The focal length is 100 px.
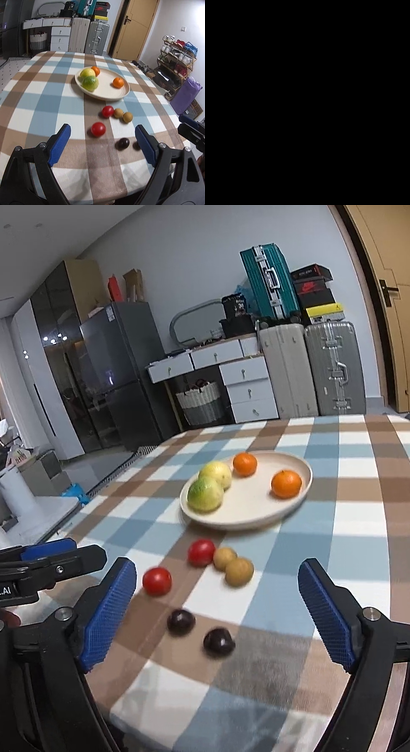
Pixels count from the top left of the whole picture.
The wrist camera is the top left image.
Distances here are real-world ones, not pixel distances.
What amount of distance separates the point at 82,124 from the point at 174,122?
44.1cm

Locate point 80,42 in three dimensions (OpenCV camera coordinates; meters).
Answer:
(-0.475, -1.297, 1.768)

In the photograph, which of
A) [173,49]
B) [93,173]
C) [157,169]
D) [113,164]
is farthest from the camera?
[173,49]

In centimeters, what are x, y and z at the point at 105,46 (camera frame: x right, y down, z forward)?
(9.1, -176.6, 272.3)

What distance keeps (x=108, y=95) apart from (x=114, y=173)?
289 millimetres

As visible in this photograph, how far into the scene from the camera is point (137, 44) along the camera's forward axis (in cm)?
262.6

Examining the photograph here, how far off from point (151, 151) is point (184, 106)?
1.90 metres

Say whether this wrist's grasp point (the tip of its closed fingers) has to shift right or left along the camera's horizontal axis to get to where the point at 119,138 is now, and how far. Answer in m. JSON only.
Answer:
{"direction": "right", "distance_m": 0.049}

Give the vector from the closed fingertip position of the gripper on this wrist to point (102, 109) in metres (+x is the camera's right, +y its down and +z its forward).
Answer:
(-0.002, -0.005, 0.203)

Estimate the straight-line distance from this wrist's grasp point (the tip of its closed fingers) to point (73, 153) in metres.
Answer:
0.14

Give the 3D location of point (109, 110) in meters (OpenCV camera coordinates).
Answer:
(0.023, 0.025, 0.299)

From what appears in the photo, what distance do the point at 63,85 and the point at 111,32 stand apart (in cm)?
293.7

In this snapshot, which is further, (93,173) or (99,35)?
(99,35)

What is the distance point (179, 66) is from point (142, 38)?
182.4 cm

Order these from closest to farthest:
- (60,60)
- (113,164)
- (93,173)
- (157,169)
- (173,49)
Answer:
(157,169)
(93,173)
(113,164)
(60,60)
(173,49)

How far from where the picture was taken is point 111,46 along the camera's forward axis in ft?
8.85

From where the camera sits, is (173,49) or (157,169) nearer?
(157,169)

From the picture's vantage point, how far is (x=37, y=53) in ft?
5.54

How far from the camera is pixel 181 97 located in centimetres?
134.5

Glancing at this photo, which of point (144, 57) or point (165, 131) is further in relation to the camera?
point (144, 57)

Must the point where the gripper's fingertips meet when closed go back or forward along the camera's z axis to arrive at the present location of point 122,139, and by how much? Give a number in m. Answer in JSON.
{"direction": "forward", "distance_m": 0.109}

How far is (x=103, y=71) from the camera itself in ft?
1.67

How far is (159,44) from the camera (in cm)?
217.9

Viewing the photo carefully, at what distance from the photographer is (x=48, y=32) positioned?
1527mm

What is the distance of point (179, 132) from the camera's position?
0.523ft

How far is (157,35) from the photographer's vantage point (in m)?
2.18

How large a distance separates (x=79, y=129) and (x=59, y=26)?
2.22 m
